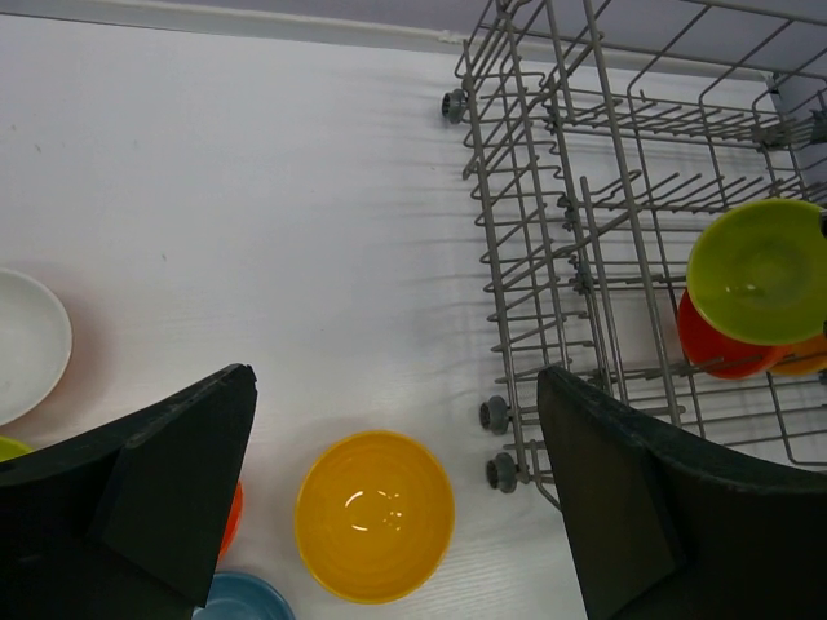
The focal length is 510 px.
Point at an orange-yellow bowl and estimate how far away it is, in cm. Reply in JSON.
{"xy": [374, 517], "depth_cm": 41.3}
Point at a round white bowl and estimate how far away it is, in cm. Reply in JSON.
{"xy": [20, 342], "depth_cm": 38.0}
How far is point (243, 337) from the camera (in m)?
0.440
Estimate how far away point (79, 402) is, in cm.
39.4
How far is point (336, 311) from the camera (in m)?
0.468
